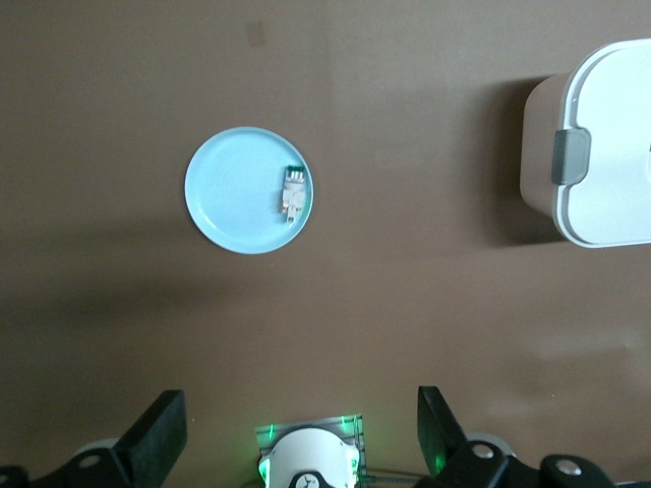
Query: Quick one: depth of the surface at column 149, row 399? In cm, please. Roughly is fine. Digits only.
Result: 68
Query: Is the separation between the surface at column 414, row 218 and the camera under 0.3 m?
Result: no
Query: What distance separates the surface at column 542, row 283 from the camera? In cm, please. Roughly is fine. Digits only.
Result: 67
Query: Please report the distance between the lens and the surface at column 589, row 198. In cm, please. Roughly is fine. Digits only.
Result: 47
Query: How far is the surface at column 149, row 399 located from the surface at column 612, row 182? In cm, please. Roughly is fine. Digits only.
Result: 77
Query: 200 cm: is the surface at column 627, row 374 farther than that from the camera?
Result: no
